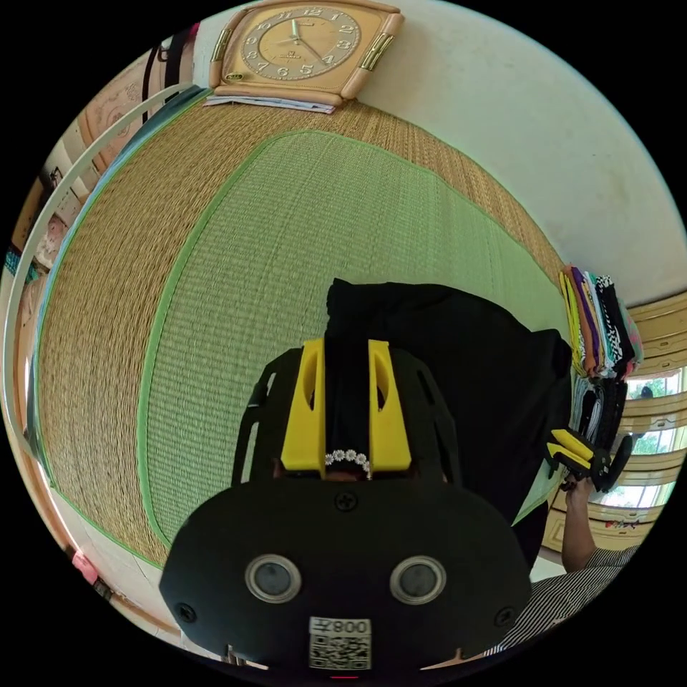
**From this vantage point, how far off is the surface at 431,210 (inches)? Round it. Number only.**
11

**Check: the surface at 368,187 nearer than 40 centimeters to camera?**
yes

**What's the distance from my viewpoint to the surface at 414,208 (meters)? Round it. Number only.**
0.27

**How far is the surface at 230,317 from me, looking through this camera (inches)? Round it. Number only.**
7

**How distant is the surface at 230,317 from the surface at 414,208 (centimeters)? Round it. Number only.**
31

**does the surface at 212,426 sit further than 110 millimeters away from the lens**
yes

